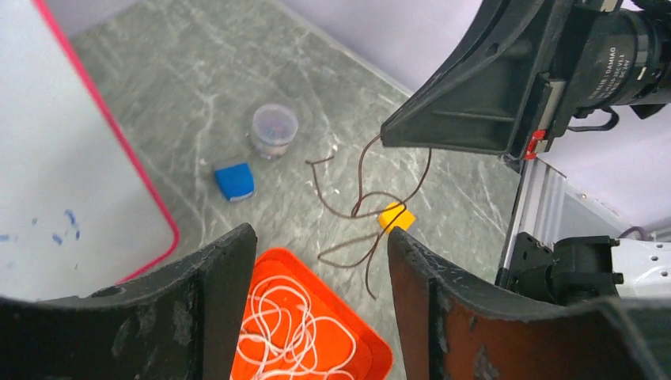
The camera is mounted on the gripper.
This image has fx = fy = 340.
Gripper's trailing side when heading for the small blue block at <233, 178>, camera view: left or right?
right

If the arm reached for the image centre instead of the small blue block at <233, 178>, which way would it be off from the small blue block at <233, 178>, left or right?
right

